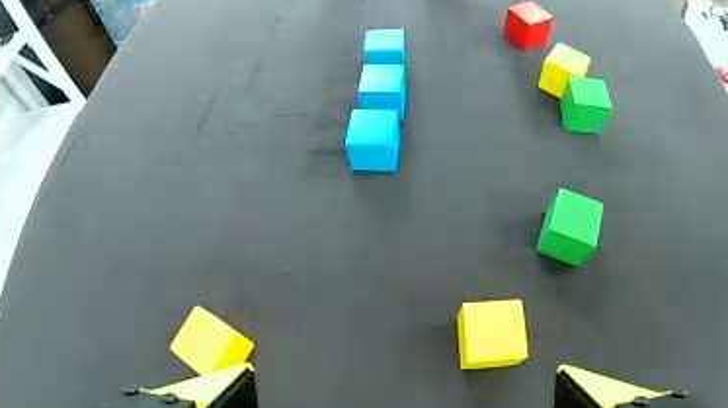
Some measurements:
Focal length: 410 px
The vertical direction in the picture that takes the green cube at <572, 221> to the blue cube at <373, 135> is up.
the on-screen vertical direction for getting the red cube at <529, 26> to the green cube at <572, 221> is down
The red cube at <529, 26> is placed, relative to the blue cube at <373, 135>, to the right in this shot.
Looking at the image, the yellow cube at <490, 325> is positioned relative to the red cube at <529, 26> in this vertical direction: down.
